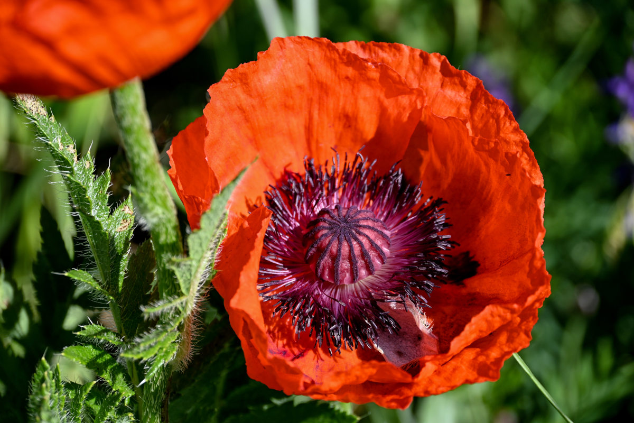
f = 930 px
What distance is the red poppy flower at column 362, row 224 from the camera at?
Approximately 298 millimeters.
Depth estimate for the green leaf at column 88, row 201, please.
Approximately 228 millimeters.
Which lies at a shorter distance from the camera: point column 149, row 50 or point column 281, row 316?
Point column 149, row 50.
